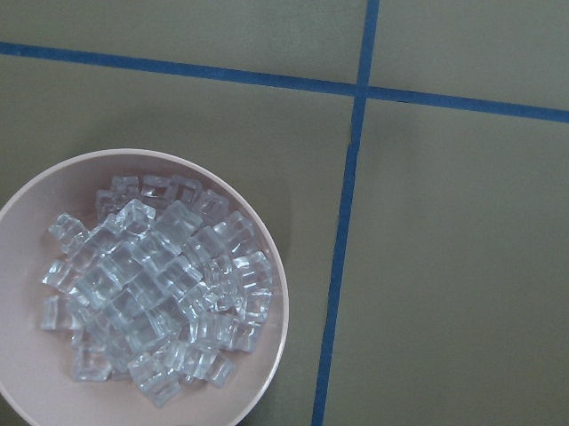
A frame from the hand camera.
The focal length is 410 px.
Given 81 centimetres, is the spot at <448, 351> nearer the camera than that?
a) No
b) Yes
b
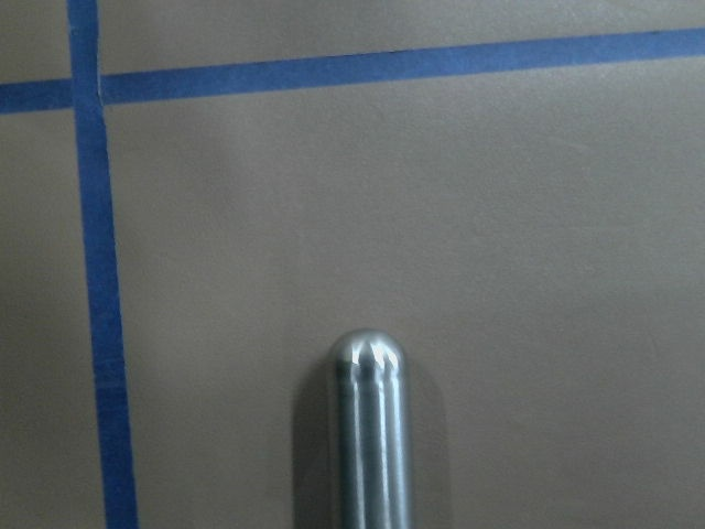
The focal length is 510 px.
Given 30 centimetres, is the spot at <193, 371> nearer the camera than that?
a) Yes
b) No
a
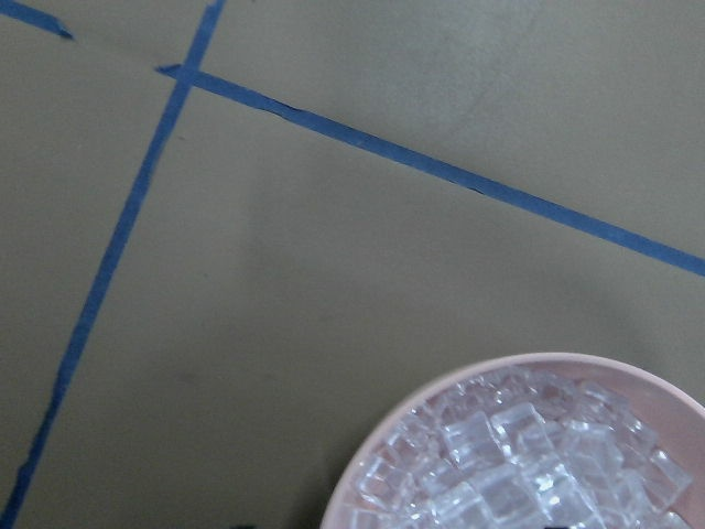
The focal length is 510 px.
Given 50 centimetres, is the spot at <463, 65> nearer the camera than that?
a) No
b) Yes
b
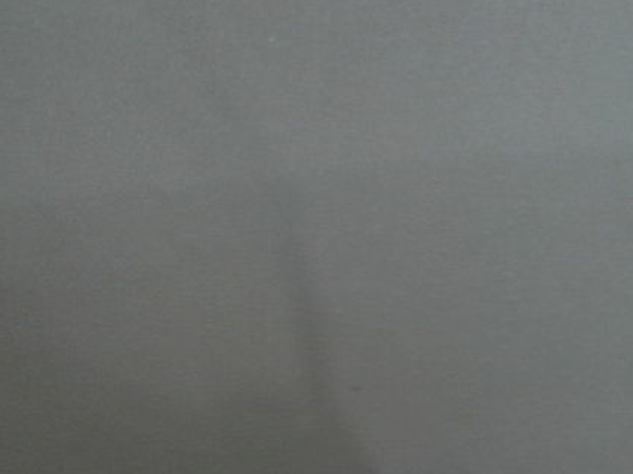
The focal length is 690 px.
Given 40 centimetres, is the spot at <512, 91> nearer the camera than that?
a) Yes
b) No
a
